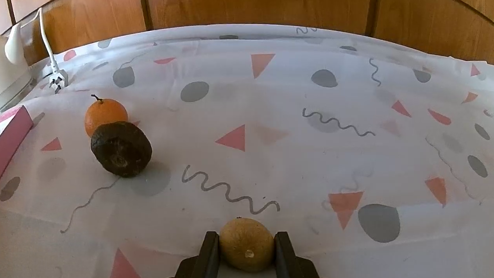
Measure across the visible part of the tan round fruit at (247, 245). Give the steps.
Actual span ≈ 2.7 cm
Edges: (247, 217), (247, 272)
Span in the image = 272 - 217 = 55 px
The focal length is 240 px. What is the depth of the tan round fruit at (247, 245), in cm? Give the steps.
Distance = focal length · actual span / span in the image = 240 · 2.7 / 55 = 11.8 cm
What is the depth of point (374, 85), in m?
0.236
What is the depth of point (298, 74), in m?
0.241
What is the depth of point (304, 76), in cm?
24.2
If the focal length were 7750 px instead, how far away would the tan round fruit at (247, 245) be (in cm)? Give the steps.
Distance = focal length · actual span / span in the image = 7750 · 2.7 / 55 = 380.5 cm
